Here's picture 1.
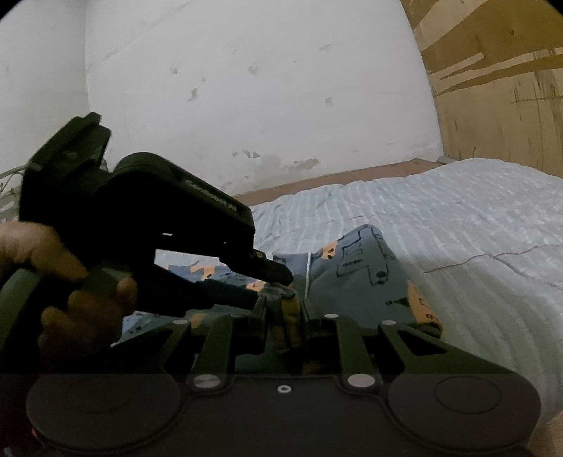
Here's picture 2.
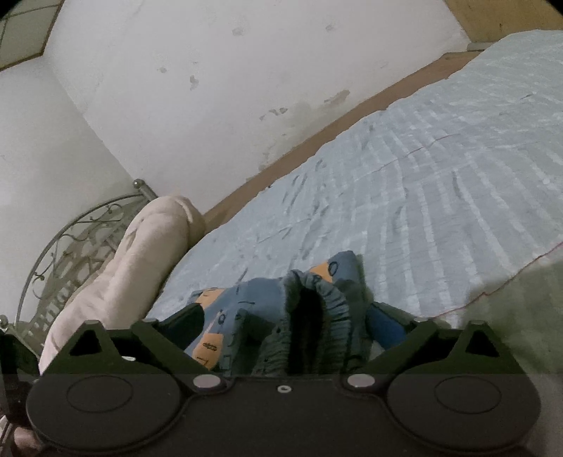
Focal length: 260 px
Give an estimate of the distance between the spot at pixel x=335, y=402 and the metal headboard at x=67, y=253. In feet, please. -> roughly 5.8 feet
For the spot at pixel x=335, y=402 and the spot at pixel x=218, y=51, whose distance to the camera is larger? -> The spot at pixel x=218, y=51 is further.
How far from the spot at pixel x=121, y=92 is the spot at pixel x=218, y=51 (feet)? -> Roughly 2.7 feet in a straight line.
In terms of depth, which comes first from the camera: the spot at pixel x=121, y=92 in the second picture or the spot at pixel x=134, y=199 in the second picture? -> The spot at pixel x=121, y=92 in the second picture is nearer.
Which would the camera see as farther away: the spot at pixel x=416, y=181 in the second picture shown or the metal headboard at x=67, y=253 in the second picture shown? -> The metal headboard at x=67, y=253 in the second picture shown, it's more distant.
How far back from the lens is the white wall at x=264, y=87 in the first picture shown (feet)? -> Roughly 4.3 feet from the viewpoint.
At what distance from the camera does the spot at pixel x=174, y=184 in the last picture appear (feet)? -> 5.8 feet, roughly.
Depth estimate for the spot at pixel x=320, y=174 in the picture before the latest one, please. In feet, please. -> Looks like 4.7 feet.
